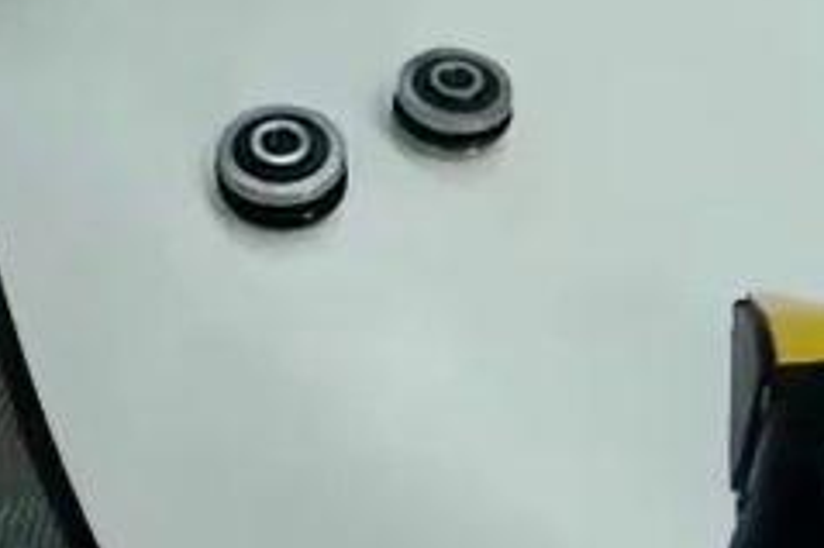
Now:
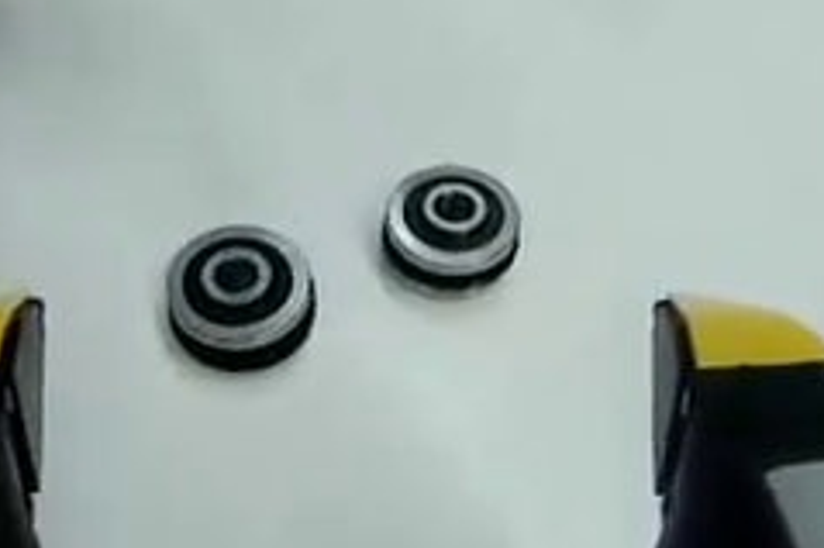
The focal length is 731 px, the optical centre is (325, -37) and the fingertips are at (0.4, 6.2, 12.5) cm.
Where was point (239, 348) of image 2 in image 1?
[286, 204]
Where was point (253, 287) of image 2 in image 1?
[296, 151]
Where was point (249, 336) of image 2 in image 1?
[295, 193]
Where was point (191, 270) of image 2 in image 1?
[236, 142]
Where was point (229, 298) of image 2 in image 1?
[276, 159]
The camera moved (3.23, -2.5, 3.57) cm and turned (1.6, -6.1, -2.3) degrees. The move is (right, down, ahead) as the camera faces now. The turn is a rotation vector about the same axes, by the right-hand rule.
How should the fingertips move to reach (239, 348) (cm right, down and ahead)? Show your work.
Same point in image 1: (286, 204)
Lens distortion: too large to triangulate
Estimated depth ≈ 17.8 cm
Right of the camera ≈ -2.3 cm
Down from the camera ≈ 10.4 cm
Offset = (right, down, depth) − fingertips = (-2.3, 10.4, 17.8) − (0.4, 6.2, 12.5) = (-2.7, 4.2, 5.3) cm
If I closed now, would that point be between the fingertips? no
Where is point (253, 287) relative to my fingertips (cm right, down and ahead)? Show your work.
Same point in image 1: (296, 151)
Lens distortion: too large to triangulate
Estimated depth ≈ 19.0 cm
Right of the camera ≈ -2.0 cm
Down from the camera ≈ 9.1 cm
Offset = (right, down, depth) − fingertips = (-2.0, 9.1, 19.0) − (0.4, 6.2, 12.5) = (-2.4, 2.9, 6.5) cm
If I closed now, would that point be between the fingertips? no
